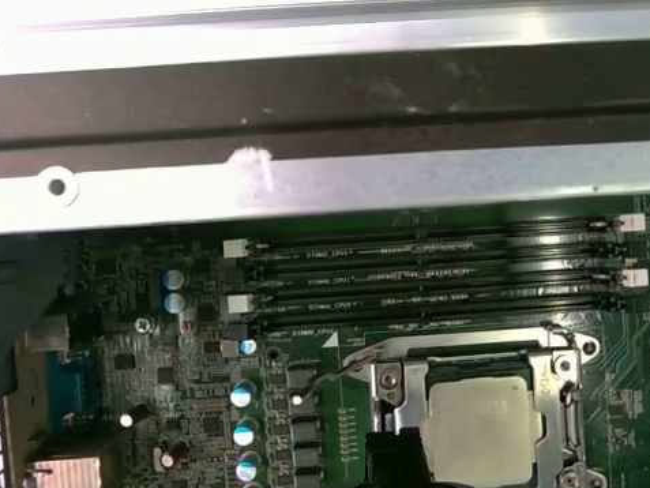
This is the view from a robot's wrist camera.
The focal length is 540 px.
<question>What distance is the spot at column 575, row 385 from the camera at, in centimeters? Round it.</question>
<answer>21 centimeters</answer>
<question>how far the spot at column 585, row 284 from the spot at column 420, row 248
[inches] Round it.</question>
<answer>3 inches</answer>
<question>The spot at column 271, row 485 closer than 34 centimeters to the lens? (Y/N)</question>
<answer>Y</answer>
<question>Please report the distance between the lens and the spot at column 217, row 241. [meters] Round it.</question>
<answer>0.22 meters</answer>
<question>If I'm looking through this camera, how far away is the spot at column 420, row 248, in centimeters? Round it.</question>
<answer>21 centimeters</answer>
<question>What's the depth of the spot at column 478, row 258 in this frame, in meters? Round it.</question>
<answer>0.21 meters</answer>
